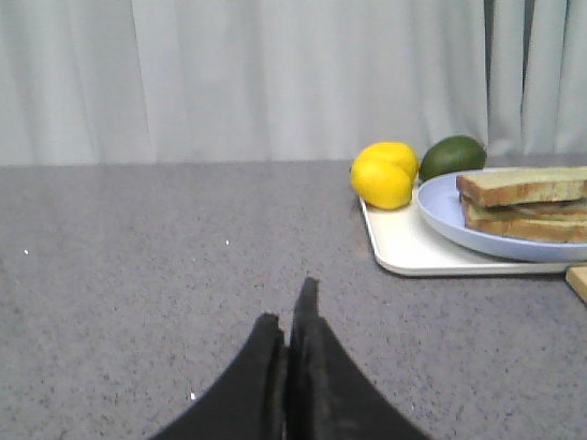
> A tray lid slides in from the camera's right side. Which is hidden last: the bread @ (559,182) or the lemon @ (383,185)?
the lemon
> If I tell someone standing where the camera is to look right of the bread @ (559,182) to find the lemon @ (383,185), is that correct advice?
no
